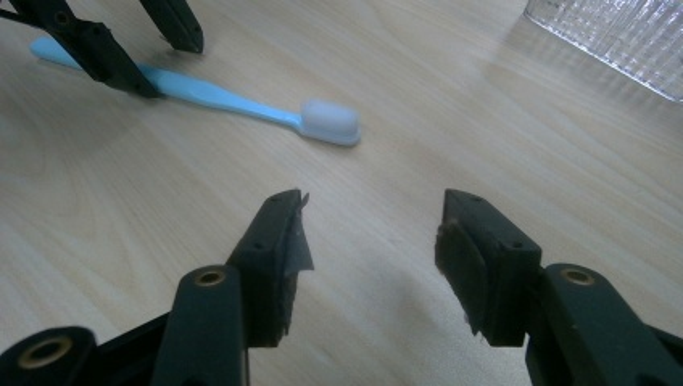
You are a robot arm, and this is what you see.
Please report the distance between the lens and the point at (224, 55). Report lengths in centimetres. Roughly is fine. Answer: About 19 cm
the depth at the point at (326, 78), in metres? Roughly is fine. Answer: About 0.19 m
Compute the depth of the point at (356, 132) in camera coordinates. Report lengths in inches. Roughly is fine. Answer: About 6 in
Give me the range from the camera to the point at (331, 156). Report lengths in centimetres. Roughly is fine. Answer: About 16 cm
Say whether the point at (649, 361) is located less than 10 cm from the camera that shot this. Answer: Yes
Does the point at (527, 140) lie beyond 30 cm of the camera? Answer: No
